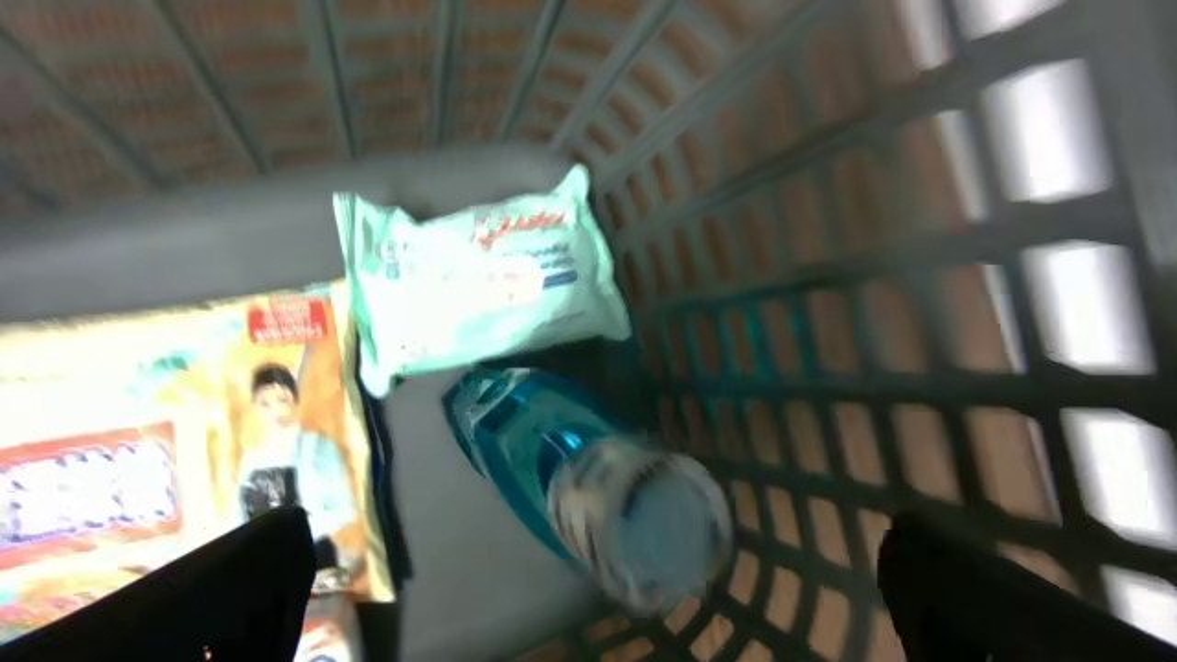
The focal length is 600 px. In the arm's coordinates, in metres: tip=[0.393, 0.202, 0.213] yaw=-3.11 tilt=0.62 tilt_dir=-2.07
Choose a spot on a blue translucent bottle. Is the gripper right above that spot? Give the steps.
Blue translucent bottle: at (631, 534)
Spot straight below the gripper: (448, 433)
Offset right in the image ≈ 0.017 m
Offset up in the image ≈ -0.005 m
Image right, in the arm's axes = (cos(yaw), sin(yaw)) = (cos(-3.11), sin(-3.11)) = (-1.000, -0.032)
Image up, in the arm's axes = (-sin(yaw), cos(yaw)) = (0.032, -1.000)
Move = offset right * image right + offset up * image up = 0.017 * (-1.000, -0.032) + (-0.005) * (0.032, -1.000) = (-0.017, 0.004) m
Goal = tip + move = (0.393, 0.202) + (-0.017, 0.004) = (0.376, 0.206) m
Distance to move = sqrt((-0.017)^2 + 0.004^2) = 0.017 m
Lined up (within 0.02 m)? 0.017 < 0.02, so yes
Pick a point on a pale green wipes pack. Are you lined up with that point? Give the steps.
Pale green wipes pack: at (480, 284)
Spot straight below the gripper: (448, 433)
Offset right in the image ≈ 0.008 m
Offset up in the image ≈ 0.065 m
Image right, in the arm's axes = (cos(yaw), sin(yaw)) = (cos(-3.11), sin(-3.11)) = (-1.000, -0.032)
Image up, in the arm's axes = (-sin(yaw), cos(yaw)) = (0.032, -1.000)
Move = offset right * image right + offset up * image up = 0.008 * (-1.000, -0.032) + 0.065 * (0.032, -1.000) = (-0.006, -0.065) m
Goal = tip + move = (0.393, 0.202) + (-0.006, -0.065) = (0.387, 0.137) m
Distance to move = sqrt((-0.006)^2 + (-0.065)^2) = 0.065 m
Lined up (within 0.02 m)? 0.065 >= 0.02, so no
